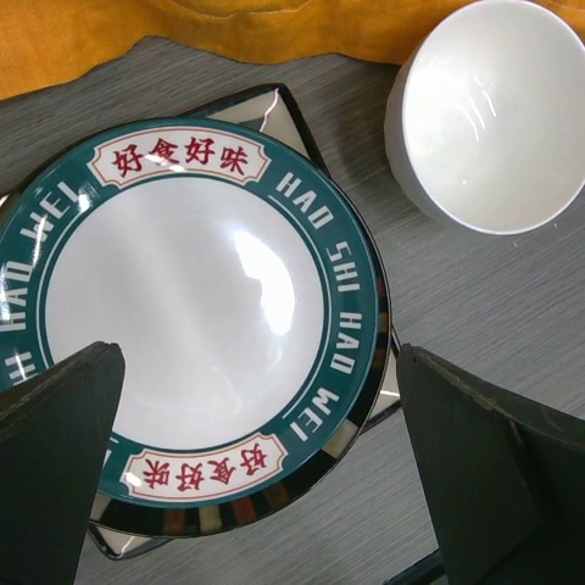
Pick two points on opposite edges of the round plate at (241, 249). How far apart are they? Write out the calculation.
Real span ≈ 21.4 cm
Edge pixels: (38, 177), (331, 467)
Span in the image = √((331 - 38)² + (467 - 177)²) = 412 px
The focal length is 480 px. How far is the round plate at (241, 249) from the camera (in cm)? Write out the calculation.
Depth = focal length × real span / span in the image = 480 × 21.4 / 412 = 24.9 cm
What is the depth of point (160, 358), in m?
0.260
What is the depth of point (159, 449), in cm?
25.7
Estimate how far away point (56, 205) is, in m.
0.228
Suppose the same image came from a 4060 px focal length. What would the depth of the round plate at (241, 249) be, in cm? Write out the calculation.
Depth = focal length × real span / span in the image = 4060 × 21.4 / 412 = 210.9 cm
